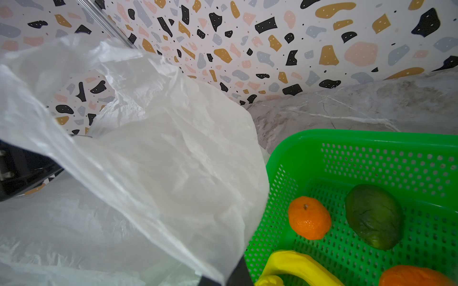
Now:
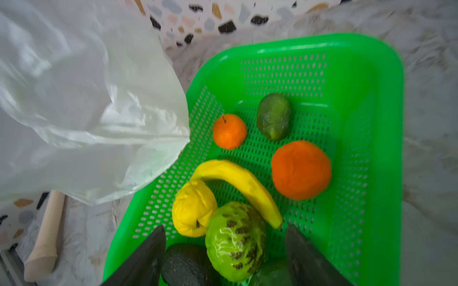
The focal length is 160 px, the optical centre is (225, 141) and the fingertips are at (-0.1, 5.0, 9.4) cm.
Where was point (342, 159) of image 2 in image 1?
out of view
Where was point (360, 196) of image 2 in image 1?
out of view
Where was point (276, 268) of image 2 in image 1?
out of view
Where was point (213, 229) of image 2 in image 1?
out of view
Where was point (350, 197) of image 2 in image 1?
out of view
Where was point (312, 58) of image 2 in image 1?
[431, 157]
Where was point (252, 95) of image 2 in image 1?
[333, 174]
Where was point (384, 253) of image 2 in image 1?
out of view
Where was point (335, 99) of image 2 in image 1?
out of view
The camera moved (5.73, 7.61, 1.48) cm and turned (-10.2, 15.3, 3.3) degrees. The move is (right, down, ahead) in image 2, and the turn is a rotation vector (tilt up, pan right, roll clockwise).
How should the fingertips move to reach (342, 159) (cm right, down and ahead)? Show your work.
Same point in image 1: out of view, so can't triangulate
Estimated depth ~ 20.7 cm
Right of the camera ~ 15.1 cm
Down from the camera ~ 2.1 cm
From the fingertips = (right, down, depth) - fingertips = (15.1, 2.1, 20.7) - (-0.1, 5.0, 9.4) = (15.2, -2.9, 11.3) cm
Would closing now pinch that exact spot? no
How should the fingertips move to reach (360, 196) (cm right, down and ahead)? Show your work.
Same point in image 1: out of view, so can't triangulate
Estimated depth ~ 14.4 cm
Right of the camera ~ 12.2 cm
Down from the camera ~ 4.6 cm
From the fingertips = (right, down, depth) - fingertips = (12.2, 4.6, 14.4) - (-0.1, 5.0, 9.4) = (12.3, -0.4, 5.0) cm
Would closing now pinch that exact spot? no
